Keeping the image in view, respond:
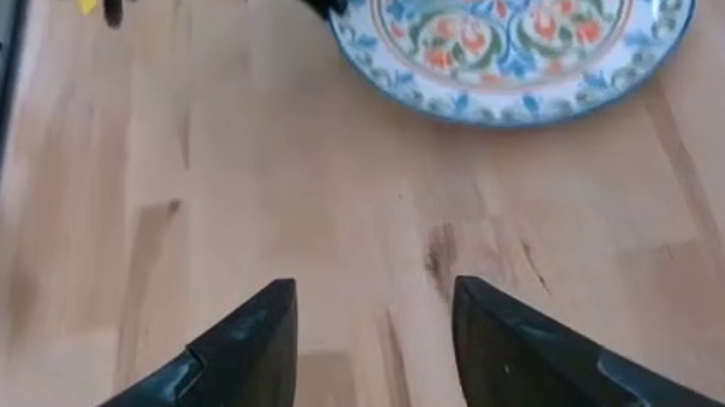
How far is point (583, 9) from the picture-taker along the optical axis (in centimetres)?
33.5

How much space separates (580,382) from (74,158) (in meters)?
0.372

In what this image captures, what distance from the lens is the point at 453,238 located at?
0.297 metres

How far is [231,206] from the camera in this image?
32.7 centimetres

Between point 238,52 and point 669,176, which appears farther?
point 238,52

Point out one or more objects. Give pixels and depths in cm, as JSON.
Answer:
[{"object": "table", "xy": [368, 368], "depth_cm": 27.6}]

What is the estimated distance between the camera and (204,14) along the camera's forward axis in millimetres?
397

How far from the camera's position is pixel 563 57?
1.058 ft

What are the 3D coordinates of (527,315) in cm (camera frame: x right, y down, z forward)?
(2.5, 1.7, 8.8)

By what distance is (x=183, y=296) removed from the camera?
308mm

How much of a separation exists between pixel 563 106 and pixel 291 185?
155mm

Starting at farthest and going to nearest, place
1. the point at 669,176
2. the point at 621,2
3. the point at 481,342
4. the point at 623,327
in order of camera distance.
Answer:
the point at 621,2, the point at 669,176, the point at 623,327, the point at 481,342

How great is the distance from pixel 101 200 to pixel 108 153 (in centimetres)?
3.5

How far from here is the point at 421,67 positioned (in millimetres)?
332

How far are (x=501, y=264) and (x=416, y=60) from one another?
0.428ft

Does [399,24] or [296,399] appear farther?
[399,24]

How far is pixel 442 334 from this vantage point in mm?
278

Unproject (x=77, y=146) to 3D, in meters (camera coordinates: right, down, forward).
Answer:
(-0.194, -0.039, 0.367)
